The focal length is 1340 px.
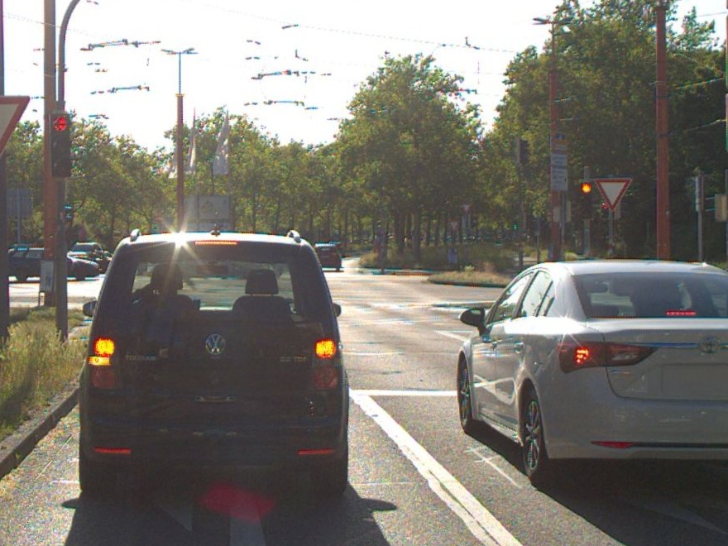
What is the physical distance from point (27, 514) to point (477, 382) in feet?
15.8

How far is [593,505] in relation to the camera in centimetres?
837

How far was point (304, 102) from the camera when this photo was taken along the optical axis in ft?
119

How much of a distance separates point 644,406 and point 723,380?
1.77 feet

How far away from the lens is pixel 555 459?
9.02 metres

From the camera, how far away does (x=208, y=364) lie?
7942mm

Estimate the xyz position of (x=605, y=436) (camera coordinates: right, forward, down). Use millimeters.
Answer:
(1477, 8425, 955)

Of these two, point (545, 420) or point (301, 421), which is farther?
point (545, 420)

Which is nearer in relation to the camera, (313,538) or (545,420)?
(313,538)

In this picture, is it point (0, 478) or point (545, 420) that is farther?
point (545, 420)

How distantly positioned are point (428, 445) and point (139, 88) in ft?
75.5

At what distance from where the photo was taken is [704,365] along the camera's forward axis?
843 cm

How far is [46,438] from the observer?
1063 centimetres

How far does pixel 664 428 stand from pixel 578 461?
836 mm

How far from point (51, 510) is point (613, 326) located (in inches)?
143

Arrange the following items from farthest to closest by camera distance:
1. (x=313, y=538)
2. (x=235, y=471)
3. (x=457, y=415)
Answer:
(x=457, y=415) > (x=235, y=471) > (x=313, y=538)

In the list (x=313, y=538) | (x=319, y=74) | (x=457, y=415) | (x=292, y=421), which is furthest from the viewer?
(x=319, y=74)

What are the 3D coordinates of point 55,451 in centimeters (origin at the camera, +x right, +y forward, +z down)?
(-236, 1012, 131)

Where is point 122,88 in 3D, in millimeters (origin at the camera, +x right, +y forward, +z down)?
(-5955, 32495, -4347)

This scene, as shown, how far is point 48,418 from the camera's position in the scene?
11.0 metres

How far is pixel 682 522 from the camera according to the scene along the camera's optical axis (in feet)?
26.4

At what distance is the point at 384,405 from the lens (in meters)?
13.5

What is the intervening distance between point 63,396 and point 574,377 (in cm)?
583
